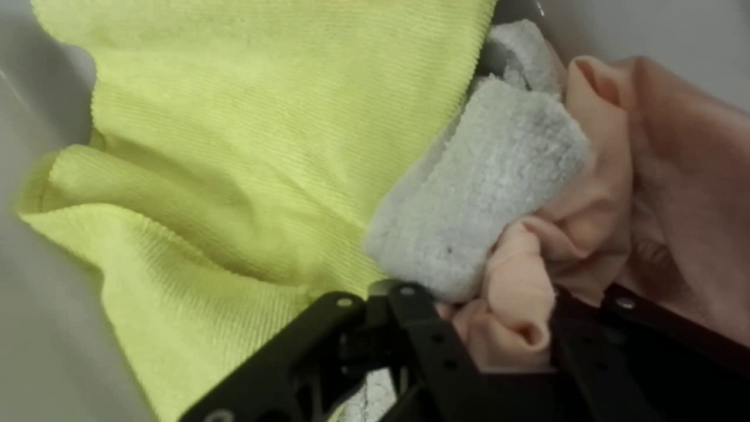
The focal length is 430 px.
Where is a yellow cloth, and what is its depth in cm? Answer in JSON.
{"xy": [263, 117], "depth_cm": 16.8}
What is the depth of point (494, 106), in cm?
13.0
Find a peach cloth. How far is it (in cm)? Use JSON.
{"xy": [521, 287], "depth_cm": 11.9}
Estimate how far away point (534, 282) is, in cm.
12.0
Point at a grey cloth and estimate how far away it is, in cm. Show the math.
Pixel: (486, 176)
Opposite edges: (419, 282), (554, 70)
Size in pixels = √((554 − 419)² + (282 − 70)²) = 251 px
True size ≈ 8.3 cm
Distance = focal length × true size ÷ size in pixels = 430 × 8.3 ÷ 251 = 14.2 cm
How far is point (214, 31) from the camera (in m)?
0.16
